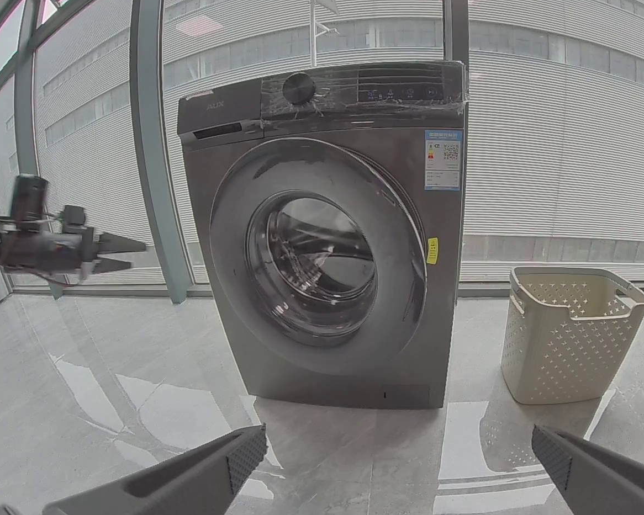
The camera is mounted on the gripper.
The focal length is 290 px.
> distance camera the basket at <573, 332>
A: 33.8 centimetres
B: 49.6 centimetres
B
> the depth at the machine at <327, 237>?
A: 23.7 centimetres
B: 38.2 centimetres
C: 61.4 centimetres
C
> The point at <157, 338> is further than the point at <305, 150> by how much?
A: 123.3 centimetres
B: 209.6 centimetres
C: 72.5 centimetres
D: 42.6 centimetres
C
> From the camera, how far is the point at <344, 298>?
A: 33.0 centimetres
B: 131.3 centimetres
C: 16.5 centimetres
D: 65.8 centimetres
D
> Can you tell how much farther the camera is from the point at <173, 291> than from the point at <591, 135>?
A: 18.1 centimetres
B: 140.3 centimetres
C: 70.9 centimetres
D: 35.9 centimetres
C
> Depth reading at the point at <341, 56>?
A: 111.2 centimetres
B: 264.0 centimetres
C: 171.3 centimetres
A
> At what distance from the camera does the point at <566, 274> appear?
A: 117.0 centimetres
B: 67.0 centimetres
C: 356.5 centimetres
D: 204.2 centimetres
B
